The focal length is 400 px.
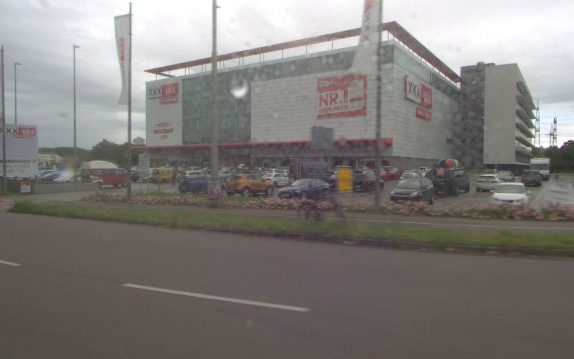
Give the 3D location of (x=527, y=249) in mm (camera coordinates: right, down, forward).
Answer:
(4953, 1385, 8011)

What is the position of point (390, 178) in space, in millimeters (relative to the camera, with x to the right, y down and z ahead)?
(13698, -129, 52231)

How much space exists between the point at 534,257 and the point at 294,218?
8.01 m

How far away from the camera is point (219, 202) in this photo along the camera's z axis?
19595 mm

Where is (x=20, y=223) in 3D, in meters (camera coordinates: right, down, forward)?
(-9.34, 1.48, 14.72)

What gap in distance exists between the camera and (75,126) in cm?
4081

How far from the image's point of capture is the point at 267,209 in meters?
17.6

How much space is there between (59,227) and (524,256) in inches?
523

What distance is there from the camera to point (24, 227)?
44.4ft

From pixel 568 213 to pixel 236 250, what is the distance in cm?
1002

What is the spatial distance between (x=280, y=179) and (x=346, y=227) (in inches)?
1202

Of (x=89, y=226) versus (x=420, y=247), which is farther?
(x=89, y=226)

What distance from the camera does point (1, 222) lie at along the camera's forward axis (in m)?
14.8

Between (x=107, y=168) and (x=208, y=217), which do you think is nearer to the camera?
(x=208, y=217)

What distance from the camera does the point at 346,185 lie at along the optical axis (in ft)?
36.9

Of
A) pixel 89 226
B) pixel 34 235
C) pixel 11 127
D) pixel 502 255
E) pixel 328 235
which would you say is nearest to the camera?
pixel 502 255

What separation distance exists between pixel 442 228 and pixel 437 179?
66.5 ft

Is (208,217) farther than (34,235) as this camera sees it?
Yes

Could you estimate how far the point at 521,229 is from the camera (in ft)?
34.1

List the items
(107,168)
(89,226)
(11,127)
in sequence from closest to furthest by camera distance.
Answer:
(89,226) → (11,127) → (107,168)

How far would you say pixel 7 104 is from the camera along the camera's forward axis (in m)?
33.2

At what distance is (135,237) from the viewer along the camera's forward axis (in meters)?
11.2

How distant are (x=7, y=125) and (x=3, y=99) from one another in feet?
8.49
